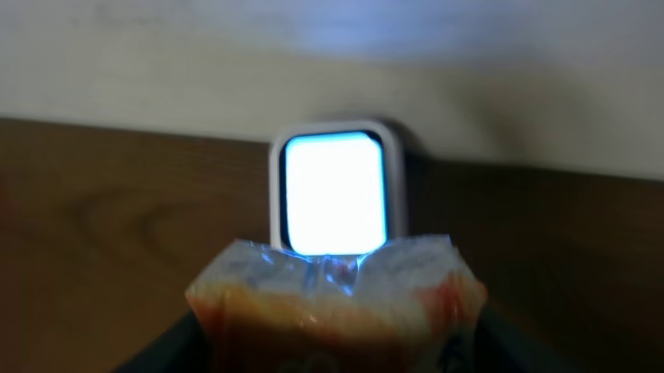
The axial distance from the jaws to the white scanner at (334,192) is 12.3 cm.
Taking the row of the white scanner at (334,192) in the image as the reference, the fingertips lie below it.
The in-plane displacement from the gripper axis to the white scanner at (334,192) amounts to 0.3 cm to the right and 2.3 cm down.
